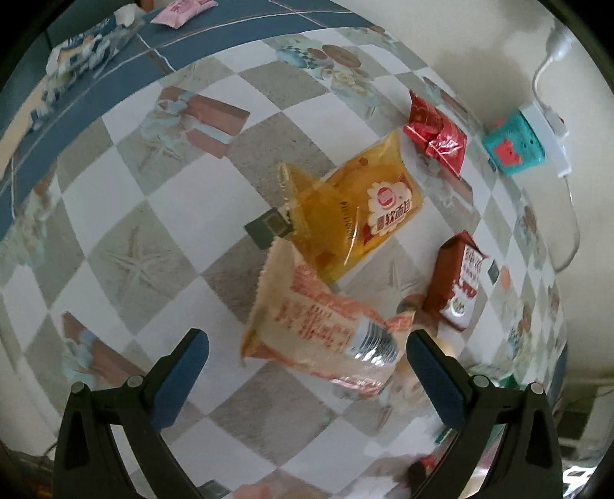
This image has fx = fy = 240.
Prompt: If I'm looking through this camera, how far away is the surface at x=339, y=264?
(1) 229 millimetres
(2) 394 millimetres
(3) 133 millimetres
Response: (3) 133 millimetres

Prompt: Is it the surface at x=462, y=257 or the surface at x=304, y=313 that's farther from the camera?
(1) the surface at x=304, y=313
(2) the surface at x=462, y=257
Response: (2) the surface at x=462, y=257

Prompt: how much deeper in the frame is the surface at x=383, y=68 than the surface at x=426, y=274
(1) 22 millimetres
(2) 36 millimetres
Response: (2) 36 millimetres

